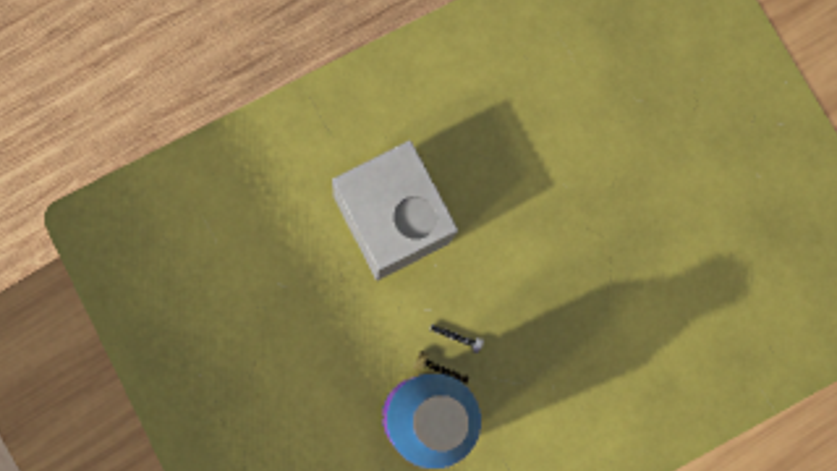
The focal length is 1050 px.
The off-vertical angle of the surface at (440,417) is 90 degrees.
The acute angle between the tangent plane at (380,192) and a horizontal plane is 1 degree.
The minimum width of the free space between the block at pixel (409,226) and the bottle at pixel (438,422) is 7 cm.
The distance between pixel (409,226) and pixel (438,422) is 17 cm.
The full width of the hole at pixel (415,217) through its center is 3 cm.
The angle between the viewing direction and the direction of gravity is 9 degrees.
